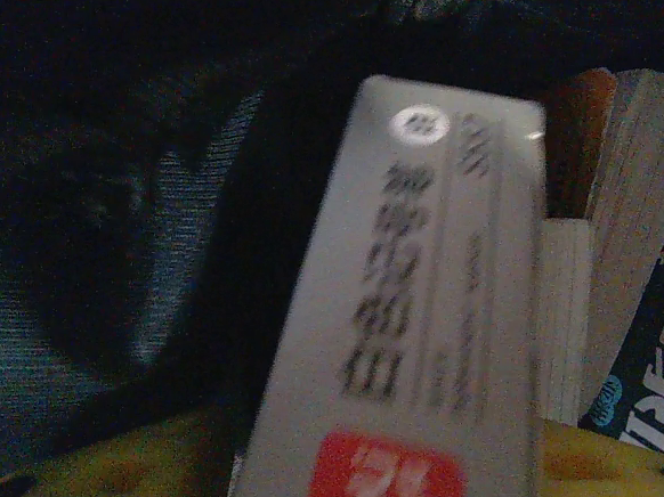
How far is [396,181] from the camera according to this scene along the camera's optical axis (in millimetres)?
76

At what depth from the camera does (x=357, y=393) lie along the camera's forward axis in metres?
0.062

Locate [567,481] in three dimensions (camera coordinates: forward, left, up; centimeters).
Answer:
(6.0, -3.3, -3.2)

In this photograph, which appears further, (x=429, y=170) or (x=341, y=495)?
(x=429, y=170)

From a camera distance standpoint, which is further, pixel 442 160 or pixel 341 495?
pixel 442 160

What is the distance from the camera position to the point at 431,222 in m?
0.073

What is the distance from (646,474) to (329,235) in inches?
2.24

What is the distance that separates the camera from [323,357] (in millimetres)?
65

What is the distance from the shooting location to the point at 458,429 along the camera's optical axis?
0.059m

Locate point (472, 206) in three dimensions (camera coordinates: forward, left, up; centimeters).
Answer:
(7.4, -2.3, 0.7)

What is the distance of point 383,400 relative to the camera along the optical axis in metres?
0.061

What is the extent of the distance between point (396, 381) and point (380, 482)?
1.3 cm

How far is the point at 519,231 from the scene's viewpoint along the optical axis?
72 millimetres

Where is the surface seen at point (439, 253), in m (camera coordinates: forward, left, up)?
(0.071, -0.017, -0.001)

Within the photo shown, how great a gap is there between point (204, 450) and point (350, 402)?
0.097 feet

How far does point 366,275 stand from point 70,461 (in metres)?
0.054

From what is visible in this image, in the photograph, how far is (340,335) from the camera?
0.217ft

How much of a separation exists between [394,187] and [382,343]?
27 mm

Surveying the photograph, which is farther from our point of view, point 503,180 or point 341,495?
point 503,180

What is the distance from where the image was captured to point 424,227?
0.238ft
